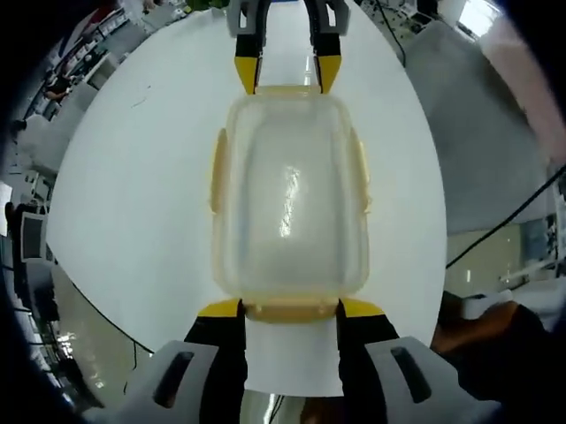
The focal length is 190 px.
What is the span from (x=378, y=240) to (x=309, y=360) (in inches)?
6.24

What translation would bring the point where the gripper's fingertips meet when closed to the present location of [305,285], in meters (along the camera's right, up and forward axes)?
(0.019, -0.019, 0.042)

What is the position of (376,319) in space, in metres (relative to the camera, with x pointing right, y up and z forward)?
(0.044, -0.054, 0.075)

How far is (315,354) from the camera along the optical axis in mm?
164

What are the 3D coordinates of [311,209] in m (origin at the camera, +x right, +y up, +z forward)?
(0.023, 0.002, 0.186)

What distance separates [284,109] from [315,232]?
0.526 ft

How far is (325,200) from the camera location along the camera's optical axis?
0.619ft

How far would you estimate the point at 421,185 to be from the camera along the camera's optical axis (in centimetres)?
19.9

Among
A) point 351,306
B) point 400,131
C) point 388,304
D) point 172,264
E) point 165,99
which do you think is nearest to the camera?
point 351,306

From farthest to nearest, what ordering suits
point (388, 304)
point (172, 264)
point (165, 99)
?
point (165, 99)
point (172, 264)
point (388, 304)

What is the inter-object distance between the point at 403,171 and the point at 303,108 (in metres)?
0.153

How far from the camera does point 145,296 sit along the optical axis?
0.185 meters

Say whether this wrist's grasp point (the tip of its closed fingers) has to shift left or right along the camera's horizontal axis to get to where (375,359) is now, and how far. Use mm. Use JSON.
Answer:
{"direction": "right", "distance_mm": 34}

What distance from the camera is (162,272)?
0.191 metres

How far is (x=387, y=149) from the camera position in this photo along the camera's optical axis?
21.1cm

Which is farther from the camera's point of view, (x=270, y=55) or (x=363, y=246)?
(x=270, y=55)

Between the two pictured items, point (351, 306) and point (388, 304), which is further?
point (388, 304)

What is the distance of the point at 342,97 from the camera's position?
234mm

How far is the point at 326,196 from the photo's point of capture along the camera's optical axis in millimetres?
190

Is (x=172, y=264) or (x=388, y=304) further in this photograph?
(x=172, y=264)

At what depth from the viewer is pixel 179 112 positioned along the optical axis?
9.71 inches

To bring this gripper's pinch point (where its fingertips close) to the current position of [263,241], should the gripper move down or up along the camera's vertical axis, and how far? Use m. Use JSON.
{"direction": "up", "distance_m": 0.022}

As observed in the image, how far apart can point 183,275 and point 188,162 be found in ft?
0.482

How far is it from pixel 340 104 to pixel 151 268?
1.121 ft

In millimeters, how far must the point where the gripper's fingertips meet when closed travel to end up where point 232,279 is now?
76

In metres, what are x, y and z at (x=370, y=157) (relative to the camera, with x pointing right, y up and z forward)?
(0.101, 0.067, 0.210)

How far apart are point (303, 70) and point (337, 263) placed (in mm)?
303
